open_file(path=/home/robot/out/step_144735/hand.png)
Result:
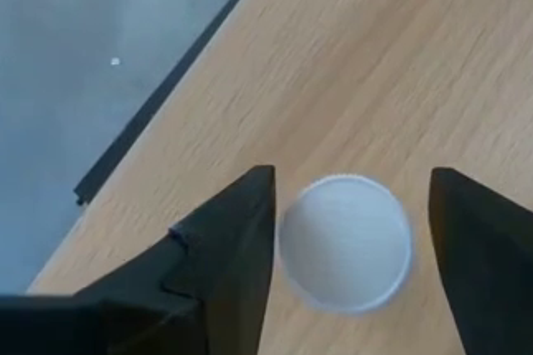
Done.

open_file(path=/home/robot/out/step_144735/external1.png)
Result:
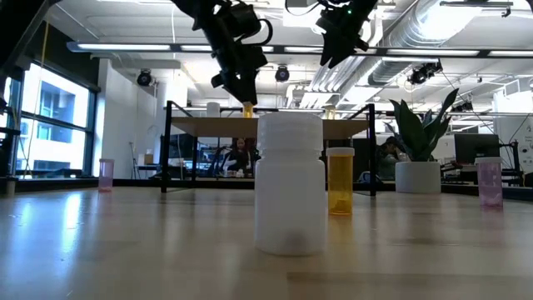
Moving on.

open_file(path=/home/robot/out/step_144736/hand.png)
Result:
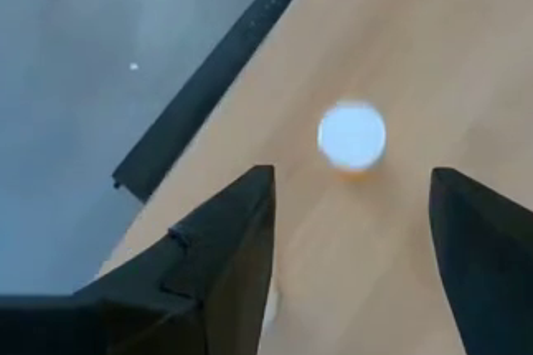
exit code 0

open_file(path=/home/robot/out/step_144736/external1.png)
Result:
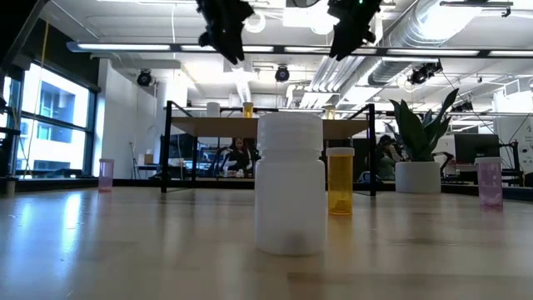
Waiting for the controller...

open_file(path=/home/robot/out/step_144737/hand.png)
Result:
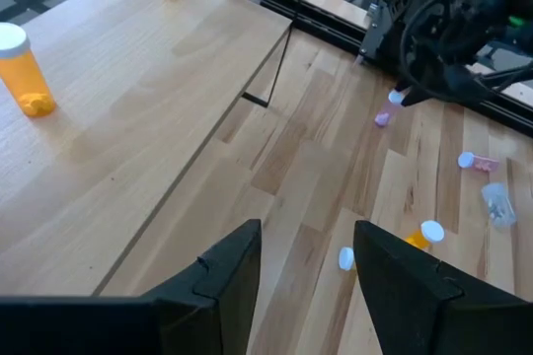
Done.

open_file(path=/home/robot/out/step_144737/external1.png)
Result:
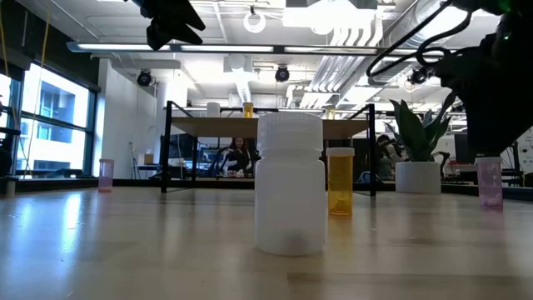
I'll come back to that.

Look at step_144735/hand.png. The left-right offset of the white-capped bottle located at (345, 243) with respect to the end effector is 4 mm to the left.
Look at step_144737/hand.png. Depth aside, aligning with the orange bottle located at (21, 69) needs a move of 182 mm to the left and 53 mm up.
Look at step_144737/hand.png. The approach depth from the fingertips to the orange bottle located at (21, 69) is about 121 mm.
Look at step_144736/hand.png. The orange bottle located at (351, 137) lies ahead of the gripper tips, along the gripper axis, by 97 mm.
